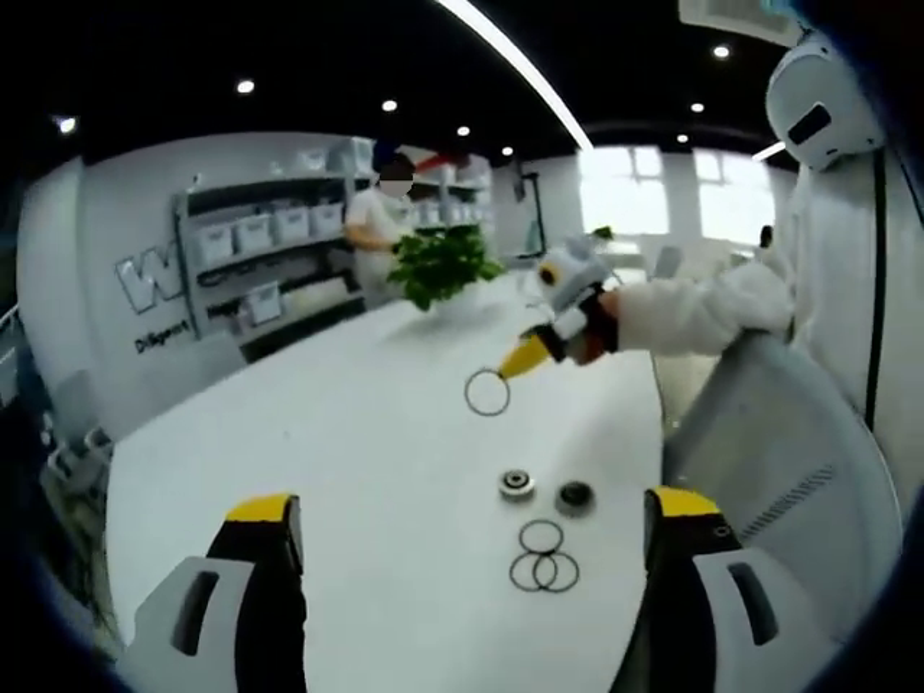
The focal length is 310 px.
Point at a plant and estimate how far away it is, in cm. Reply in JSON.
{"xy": [441, 260], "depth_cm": 85.6}
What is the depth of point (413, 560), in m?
0.250
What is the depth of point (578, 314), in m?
0.281
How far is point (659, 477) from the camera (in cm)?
29.3
